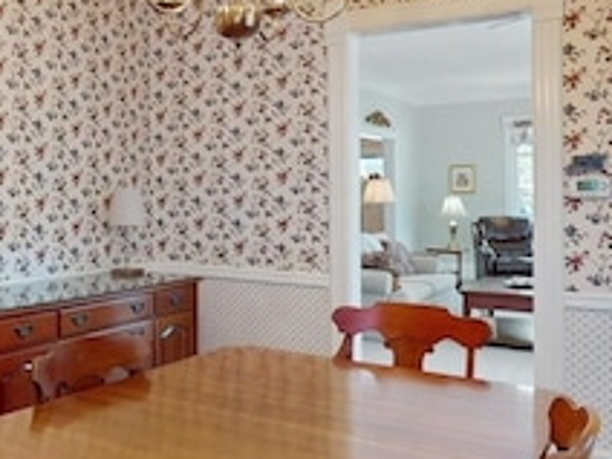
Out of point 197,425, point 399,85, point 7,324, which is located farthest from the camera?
point 399,85

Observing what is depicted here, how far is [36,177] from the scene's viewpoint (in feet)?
10.7

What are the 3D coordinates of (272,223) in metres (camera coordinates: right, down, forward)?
(-0.21, -0.03, 3.75)

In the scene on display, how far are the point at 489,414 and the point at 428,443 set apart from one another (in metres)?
0.30

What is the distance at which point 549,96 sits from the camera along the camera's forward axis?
3.33 m

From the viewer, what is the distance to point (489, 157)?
1058 centimetres

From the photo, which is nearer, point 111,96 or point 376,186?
point 111,96

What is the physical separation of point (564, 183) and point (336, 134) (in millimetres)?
968

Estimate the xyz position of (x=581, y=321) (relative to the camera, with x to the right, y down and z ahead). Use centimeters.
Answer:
(105, 37, 334)

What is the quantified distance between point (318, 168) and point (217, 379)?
1.78 meters

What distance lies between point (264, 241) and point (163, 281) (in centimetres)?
57

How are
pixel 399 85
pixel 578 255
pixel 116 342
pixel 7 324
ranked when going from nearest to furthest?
pixel 116 342
pixel 7 324
pixel 578 255
pixel 399 85

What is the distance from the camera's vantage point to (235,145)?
12.5 ft

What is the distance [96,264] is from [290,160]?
1.15 meters

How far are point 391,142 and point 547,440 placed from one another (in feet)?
28.3

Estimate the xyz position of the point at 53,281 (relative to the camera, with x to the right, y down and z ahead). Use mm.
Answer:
(-1225, 253, 3305)

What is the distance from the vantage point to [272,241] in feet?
12.3

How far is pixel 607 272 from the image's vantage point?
3308mm

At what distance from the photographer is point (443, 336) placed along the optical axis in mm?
2477

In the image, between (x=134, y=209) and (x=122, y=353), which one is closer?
(x=122, y=353)

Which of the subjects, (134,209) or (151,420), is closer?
(151,420)

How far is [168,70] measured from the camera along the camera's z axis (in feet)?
13.0

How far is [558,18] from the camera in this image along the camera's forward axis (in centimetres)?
330
